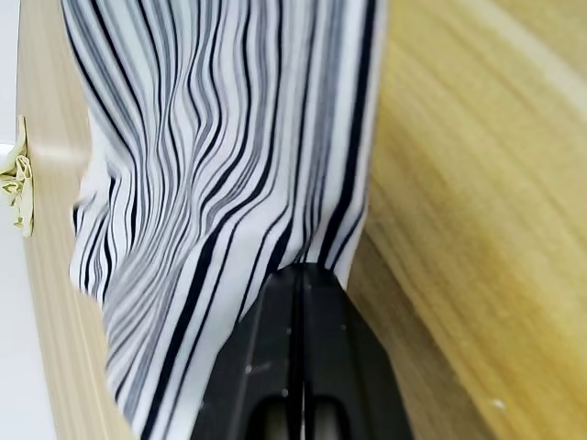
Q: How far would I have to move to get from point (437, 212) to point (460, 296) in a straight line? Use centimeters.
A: 2.1 centimetres
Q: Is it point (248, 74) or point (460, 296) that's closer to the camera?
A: point (460, 296)
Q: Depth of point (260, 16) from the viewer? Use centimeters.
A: 9.8 centimetres
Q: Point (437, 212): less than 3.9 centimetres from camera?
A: no
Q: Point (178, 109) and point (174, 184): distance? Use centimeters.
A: 3.8 centimetres
